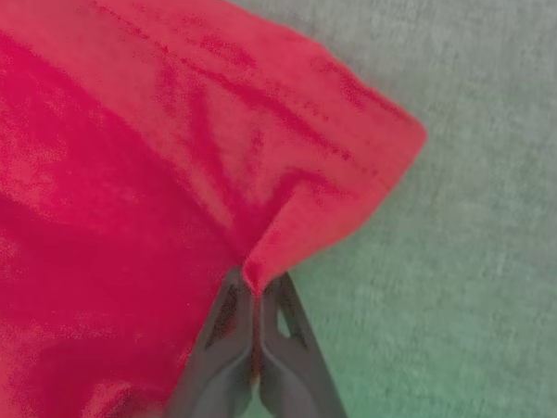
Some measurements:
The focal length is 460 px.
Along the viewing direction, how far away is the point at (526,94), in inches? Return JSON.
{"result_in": 4.5}
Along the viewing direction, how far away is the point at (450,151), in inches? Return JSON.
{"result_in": 4.4}
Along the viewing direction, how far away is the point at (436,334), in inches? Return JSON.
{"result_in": 4.2}
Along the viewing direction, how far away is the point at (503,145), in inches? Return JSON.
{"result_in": 4.4}
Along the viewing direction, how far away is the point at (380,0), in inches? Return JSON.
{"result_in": 4.5}
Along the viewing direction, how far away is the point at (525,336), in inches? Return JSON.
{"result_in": 4.3}
